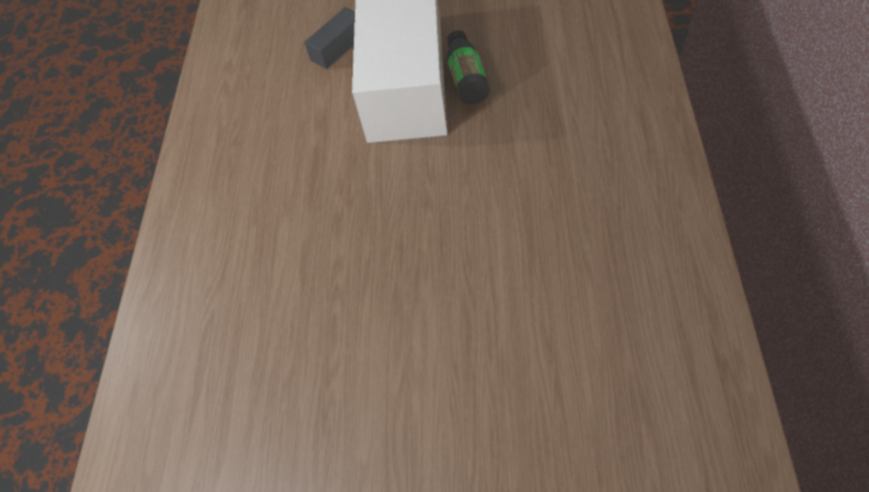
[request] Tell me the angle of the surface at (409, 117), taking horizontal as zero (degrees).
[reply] 90°
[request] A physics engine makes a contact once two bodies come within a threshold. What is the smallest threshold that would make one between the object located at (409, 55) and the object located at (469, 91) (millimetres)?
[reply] 8 millimeters
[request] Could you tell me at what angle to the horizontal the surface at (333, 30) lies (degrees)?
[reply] 1°
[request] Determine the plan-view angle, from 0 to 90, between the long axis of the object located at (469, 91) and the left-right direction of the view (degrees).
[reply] 78°
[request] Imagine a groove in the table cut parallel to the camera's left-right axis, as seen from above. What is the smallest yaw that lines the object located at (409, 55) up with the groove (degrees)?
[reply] 88°
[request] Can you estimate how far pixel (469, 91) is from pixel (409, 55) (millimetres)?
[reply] 103 millimeters
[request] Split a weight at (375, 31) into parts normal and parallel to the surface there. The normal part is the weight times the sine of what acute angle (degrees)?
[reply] 90°
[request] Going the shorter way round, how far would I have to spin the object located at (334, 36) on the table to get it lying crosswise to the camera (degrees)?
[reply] 51°
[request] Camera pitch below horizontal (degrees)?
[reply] 58°
